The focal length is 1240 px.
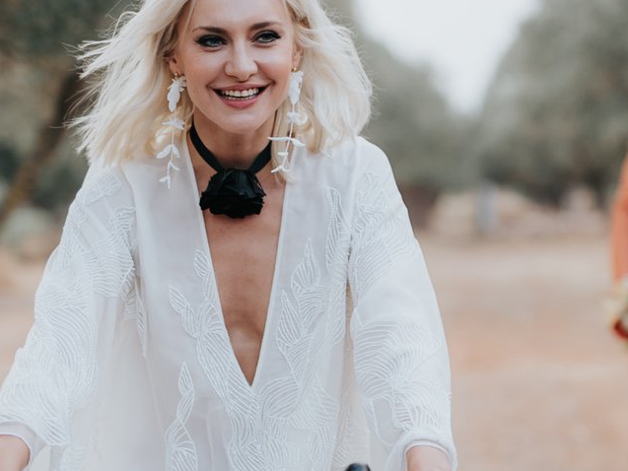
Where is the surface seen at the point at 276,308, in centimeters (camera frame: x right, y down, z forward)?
(-7, 15, 252)

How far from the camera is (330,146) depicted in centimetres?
274

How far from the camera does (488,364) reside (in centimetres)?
1563

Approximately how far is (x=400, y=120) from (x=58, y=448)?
136 feet

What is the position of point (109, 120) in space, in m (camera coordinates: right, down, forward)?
(-0.43, -0.24, 2.74)

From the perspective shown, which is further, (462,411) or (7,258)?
(7,258)

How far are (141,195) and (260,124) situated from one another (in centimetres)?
29

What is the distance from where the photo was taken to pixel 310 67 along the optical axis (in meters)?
2.79

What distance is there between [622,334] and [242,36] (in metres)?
2.63

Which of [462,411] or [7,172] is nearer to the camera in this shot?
[462,411]

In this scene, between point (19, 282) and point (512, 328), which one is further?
point (19, 282)

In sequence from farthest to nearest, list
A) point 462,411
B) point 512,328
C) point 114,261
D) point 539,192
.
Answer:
point 539,192 > point 512,328 > point 462,411 > point 114,261

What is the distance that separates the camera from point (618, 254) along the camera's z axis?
4.93 metres

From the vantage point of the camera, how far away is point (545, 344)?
17583mm

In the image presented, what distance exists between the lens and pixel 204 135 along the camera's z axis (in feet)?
8.82

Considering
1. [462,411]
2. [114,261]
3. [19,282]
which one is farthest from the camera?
[19,282]

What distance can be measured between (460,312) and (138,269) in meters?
20.0

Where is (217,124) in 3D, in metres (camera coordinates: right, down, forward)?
(-0.19, -0.22, 2.58)

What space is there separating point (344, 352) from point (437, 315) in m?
0.23

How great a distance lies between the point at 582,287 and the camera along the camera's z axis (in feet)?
90.4

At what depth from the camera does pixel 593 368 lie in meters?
15.1

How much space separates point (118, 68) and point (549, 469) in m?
7.02

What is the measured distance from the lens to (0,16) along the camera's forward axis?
24.7 feet
